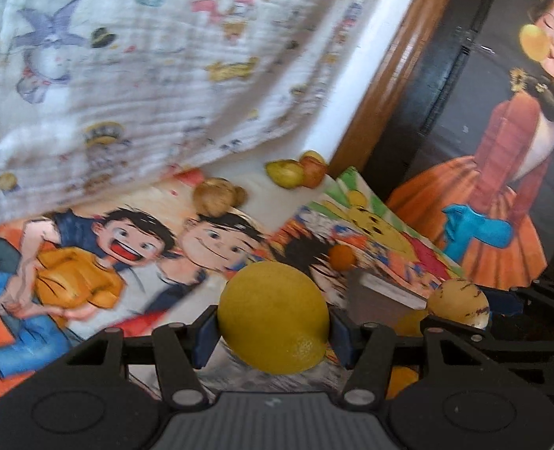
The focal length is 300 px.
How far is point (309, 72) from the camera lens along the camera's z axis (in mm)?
389

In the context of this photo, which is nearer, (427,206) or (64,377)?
(64,377)

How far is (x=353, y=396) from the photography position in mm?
58

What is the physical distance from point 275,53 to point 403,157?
2.016 feet

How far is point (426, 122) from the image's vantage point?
0.719 meters

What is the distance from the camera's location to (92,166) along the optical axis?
0.605ft

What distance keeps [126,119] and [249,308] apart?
0.550ft

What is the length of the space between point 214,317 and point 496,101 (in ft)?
2.973

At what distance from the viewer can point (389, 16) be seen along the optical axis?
49.7cm

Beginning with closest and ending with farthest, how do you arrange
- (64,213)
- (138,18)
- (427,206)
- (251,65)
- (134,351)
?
1. (134,351)
2. (138,18)
3. (64,213)
4. (251,65)
5. (427,206)

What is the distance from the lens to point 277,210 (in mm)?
422

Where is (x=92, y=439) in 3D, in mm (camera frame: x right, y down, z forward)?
(-36, 41, 37)

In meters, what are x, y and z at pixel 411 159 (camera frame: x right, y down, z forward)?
(0.388, -0.193, 0.770)

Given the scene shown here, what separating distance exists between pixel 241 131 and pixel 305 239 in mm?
165

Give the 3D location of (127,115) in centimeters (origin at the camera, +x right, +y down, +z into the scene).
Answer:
(-11.0, -8.3, 18.5)

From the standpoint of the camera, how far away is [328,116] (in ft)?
2.062

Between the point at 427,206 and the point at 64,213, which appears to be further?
the point at 427,206

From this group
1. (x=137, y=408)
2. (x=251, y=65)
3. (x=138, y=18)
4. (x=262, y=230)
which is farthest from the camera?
(x=262, y=230)

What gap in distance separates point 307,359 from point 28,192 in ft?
0.657

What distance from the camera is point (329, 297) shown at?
301mm

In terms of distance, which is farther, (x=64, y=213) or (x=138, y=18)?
(x=64, y=213)

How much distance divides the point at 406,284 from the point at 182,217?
0.315 m

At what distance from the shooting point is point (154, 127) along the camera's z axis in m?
0.219
